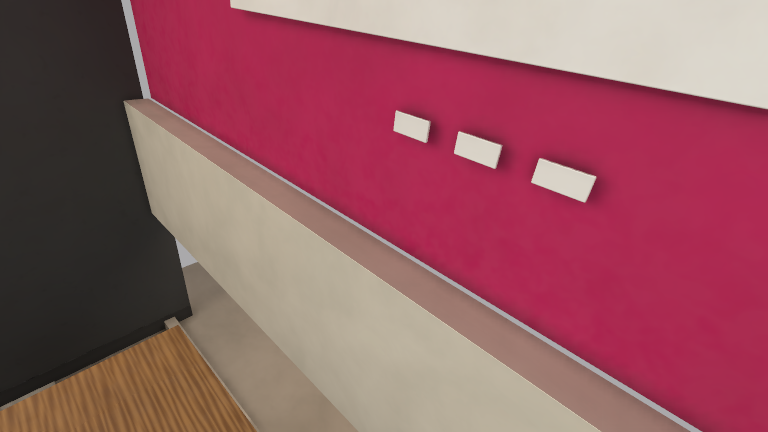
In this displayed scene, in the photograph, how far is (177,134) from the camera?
51.37 inches

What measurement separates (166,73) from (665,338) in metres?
1.732

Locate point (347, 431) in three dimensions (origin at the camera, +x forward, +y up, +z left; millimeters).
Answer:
(1792, -1062, 180)

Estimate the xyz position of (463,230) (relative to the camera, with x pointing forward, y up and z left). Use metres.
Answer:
(0.696, -0.028, -0.152)

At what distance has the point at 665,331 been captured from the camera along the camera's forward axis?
51.2cm

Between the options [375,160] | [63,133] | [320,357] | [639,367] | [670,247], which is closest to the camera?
[670,247]

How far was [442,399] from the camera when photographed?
72.5 centimetres

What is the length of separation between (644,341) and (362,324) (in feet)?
1.749

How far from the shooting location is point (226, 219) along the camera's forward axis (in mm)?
1204

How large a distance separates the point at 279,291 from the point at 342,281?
0.346m

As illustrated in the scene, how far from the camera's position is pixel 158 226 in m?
1.923

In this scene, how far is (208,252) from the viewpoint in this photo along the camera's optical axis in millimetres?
1442

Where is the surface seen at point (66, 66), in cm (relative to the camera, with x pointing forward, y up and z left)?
(140.5, 57.7, 122.6)

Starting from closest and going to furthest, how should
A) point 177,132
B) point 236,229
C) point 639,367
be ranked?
point 639,367, point 236,229, point 177,132

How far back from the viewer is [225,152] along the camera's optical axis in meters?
1.210

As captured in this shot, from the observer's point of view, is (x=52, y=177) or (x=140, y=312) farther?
(x=140, y=312)

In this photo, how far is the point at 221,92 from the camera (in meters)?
1.182

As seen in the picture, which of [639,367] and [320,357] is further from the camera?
[320,357]

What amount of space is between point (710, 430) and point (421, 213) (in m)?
0.548

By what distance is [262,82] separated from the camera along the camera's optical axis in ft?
3.289

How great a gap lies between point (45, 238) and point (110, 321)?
59.0cm

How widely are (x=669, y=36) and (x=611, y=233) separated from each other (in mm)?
254
